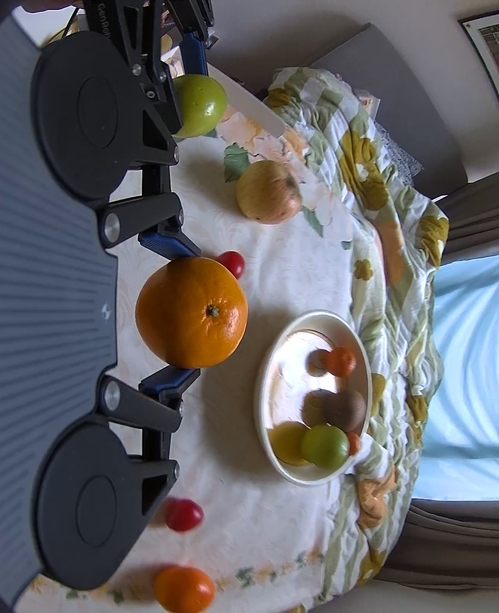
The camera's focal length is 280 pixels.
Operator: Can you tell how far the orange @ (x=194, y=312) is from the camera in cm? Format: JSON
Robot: {"answer_cm": 10.8}
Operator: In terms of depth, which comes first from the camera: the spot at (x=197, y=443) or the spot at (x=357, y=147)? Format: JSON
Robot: {"answer": "spot at (x=197, y=443)"}
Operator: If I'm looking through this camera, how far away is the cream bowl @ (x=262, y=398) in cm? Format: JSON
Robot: {"answer_cm": 23.5}
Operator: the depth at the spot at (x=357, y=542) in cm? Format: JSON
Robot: {"answer_cm": 62.2}
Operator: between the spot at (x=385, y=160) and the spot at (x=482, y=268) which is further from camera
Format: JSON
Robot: {"answer": "spot at (x=482, y=268)"}
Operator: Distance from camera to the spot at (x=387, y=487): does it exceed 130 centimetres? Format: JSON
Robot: {"answer": false}
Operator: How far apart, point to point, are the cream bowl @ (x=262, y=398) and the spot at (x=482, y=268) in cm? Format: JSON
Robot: {"answer_cm": 161.7}
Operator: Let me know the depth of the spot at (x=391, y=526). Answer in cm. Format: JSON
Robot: {"answer_cm": 76.1}
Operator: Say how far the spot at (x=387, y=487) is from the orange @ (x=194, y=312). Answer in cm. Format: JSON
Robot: {"answer_cm": 90.9}
